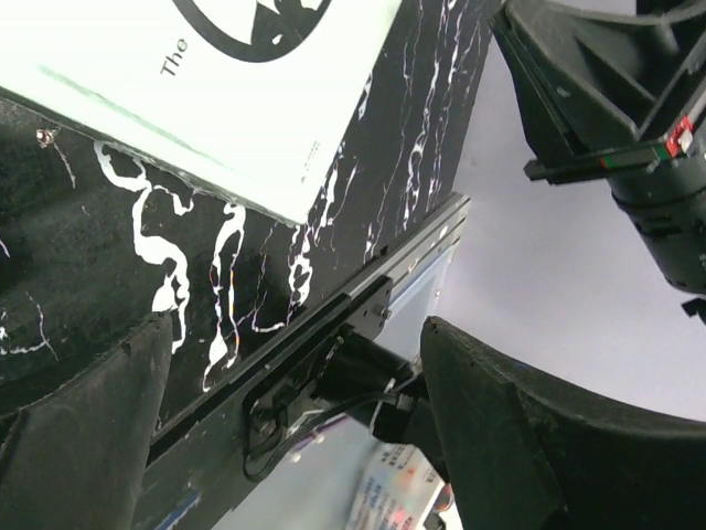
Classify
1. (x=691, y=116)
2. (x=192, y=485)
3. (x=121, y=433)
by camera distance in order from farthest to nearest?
(x=192, y=485) > (x=691, y=116) > (x=121, y=433)

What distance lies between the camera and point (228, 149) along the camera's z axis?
17.7 cm

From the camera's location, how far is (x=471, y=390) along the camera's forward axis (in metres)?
0.109

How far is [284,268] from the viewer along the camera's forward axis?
0.947 ft

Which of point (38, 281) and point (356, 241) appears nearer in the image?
point (38, 281)

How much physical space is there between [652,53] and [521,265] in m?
0.383

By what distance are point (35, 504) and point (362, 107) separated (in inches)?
10.49

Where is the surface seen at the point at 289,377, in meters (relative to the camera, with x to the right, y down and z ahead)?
(-0.047, 0.082, 0.345)

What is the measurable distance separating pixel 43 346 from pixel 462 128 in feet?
1.378

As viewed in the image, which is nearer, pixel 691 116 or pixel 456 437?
pixel 456 437

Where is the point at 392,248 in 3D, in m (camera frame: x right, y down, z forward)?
(0.035, -0.015, 0.446)

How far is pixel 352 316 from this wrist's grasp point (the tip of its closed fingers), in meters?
0.256

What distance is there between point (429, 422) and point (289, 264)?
0.455 feet

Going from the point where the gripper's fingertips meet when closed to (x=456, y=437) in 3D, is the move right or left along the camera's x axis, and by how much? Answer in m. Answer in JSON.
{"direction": "right", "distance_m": 0.044}

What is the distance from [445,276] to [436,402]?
0.531m

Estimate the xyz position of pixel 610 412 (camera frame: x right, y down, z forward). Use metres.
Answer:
(0.040, 0.023, 0.079)

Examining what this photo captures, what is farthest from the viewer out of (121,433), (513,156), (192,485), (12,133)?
(513,156)

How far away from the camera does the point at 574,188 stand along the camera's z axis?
0.525 metres

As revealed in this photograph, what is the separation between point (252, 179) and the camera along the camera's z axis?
0.644 feet

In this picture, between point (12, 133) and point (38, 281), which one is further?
point (38, 281)

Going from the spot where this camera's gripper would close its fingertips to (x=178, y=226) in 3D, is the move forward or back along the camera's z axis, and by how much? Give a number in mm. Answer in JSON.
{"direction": "forward", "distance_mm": 49}

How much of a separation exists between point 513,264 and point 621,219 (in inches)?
4.92

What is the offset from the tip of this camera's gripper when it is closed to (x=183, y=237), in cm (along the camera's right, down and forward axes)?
(-5.5, -3.1, 5.4)

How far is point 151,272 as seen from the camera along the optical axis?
19.4 centimetres

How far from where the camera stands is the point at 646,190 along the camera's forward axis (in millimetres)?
265

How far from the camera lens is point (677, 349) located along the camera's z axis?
54.4cm

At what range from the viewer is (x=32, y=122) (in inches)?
5.08
